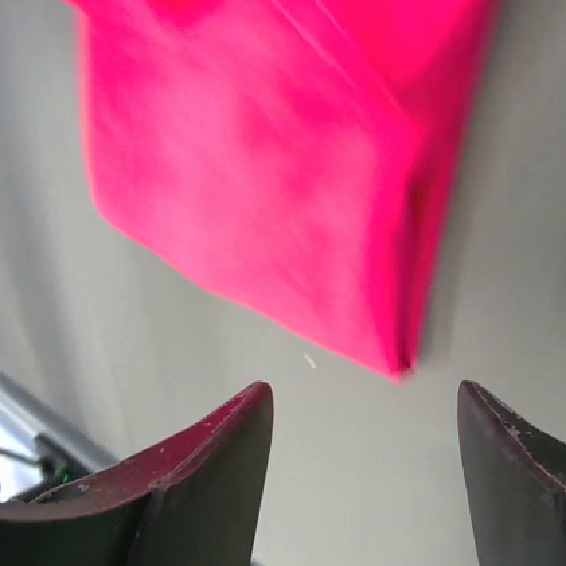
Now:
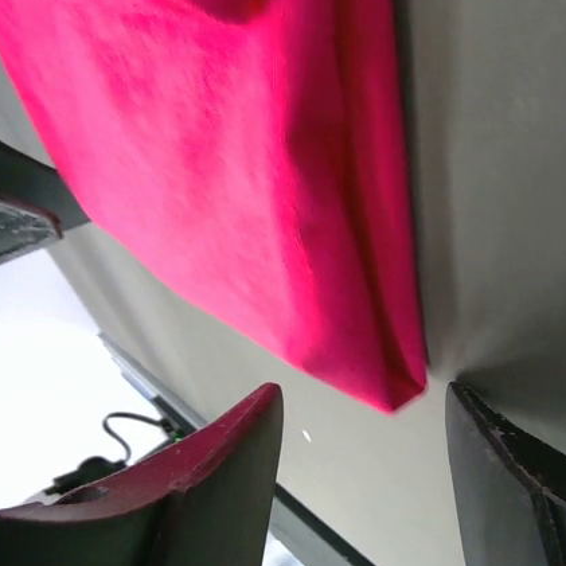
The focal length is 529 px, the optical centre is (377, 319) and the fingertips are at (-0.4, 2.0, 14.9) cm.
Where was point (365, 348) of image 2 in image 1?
[391, 328]
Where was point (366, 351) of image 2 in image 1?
[390, 330]
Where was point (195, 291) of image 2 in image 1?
[238, 286]
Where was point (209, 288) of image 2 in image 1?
[260, 283]
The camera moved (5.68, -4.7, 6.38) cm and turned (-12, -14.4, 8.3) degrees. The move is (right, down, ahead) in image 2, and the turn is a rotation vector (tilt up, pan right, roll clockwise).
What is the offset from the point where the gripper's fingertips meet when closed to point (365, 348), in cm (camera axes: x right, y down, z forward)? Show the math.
Match in image 1: (391, 328)
Lens distortion: small
Without the rotation = (391, 328) rotated by (12, 14.4, -8.3) degrees = (522, 201)
Shift in x = 522 - 365 = 157 px
Pixels from centre = 522 - 377 = 145 px
Depth = (focal length * move right - pixels from centre * move ahead) / shift = (529 * 5.68 - 145 * 6.38) / 157 = (3004.72 - 925.1) / 157 = 2079.62 / 157 = 13.2 cm
Right of the camera = (x - centre x) * depth / focal length = (365 - 377) * 13.2 / 529 = -0.3 cm
Down from the camera = (y - centre y) * depth / focal length = (348 - 319) * 13.2 / 529 = 0.7 cm
From the fingertips = (right, down, depth) - fingertips = (-0.3, 0.7, 13.2) - (-0.4, 2.0, 14.9) = (0.1, -1.3, -1.7) cm
Would the fingertips close on that exact spot? no
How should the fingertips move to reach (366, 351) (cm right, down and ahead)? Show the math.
Match in image 1: (390, 330)
Lens distortion: small
Without the rotation = (390, 330) rotated by (12, 14.4, -8.3) degrees = (522, 204)
Shift in x = 522 - 366 = 156 px
Pixels from centre = 522 - 377 = 145 px
Depth = (focal length * move right - pixels from centre * move ahead) / shift = (529 * 5.68 - 145 * 6.38) / 156 = (3004.72 - 925.1) / 156 = 2079.62 / 156 = 13.3 cm
Right of the camera = (x - centre x) * depth / focal length = (366 - 377) * 13.3 / 529 = -0.3 cm
Down from the camera = (y - centre y) * depth / focal length = (351 - 319) * 13.3 / 529 = 0.8 cm
From the fingertips = (right, down, depth) - fingertips = (-0.3, 0.8, 13.3) - (-0.4, 2.0, 14.9) = (0.1, -1.2, -1.6) cm
Would the fingertips close on that exact spot? no
